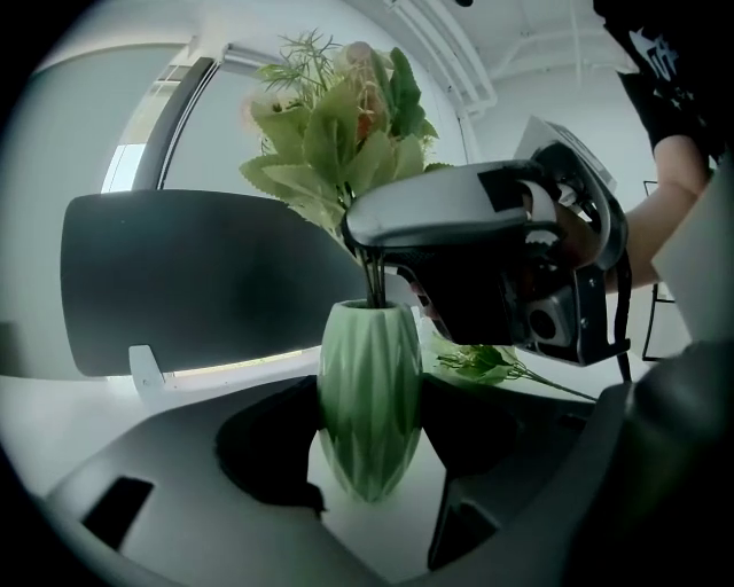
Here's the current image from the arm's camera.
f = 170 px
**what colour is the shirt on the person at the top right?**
black with a pale print

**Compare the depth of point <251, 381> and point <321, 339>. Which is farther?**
point <321, 339>

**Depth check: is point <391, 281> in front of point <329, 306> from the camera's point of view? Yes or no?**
No.

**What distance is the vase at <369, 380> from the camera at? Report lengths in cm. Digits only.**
6.2

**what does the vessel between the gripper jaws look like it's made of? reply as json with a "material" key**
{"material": "ceramic"}

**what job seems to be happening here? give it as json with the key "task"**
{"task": "arranging flowers in a vase"}

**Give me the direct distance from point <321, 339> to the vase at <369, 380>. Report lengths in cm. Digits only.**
24.3

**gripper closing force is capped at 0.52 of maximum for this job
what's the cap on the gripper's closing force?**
the closing force is capped at 0.52 of maximum.

